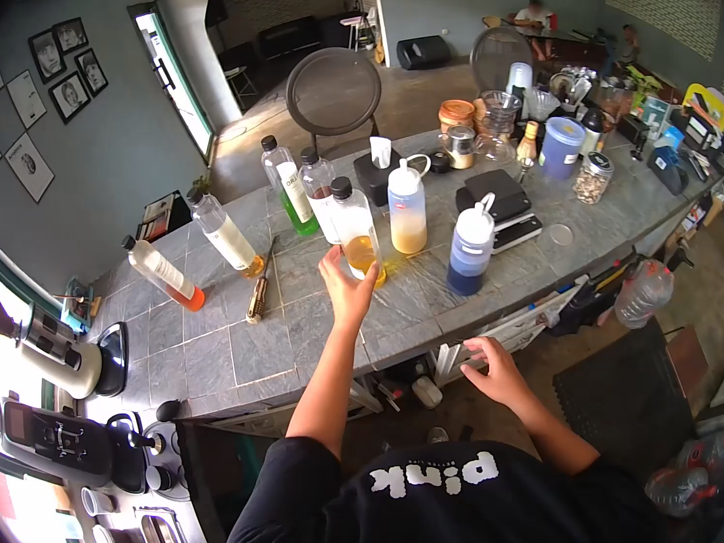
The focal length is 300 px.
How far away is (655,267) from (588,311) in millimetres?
574

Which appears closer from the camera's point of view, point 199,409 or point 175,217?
point 199,409

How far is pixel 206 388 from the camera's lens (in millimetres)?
572

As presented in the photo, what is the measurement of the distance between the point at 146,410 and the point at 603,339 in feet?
6.68

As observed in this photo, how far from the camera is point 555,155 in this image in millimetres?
662

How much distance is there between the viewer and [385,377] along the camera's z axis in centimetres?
125.6

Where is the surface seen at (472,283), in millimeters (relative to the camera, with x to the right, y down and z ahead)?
(209, 23, 535)

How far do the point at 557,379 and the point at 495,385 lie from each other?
4.034ft

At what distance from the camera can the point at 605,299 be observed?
963 millimetres

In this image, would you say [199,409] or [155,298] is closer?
[199,409]

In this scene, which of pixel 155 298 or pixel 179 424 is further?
pixel 155 298

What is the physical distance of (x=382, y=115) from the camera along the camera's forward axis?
8.045 ft

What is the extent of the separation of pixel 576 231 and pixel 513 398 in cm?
49.3

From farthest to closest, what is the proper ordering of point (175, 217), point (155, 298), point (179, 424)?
1. point (175, 217)
2. point (155, 298)
3. point (179, 424)

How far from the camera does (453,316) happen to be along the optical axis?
0.57m

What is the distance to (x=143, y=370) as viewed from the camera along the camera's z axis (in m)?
0.62

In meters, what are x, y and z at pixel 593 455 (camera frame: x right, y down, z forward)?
(0.332, 0.276, 0.271)

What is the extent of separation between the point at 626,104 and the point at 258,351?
1.61 metres

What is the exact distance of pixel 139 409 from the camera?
558mm

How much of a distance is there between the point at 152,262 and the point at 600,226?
1101 mm

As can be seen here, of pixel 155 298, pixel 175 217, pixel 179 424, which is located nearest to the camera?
pixel 179 424

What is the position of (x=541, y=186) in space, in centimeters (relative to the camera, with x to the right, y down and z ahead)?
(50.5, -24.3, 70.7)

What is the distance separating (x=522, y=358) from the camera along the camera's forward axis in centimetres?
134.5
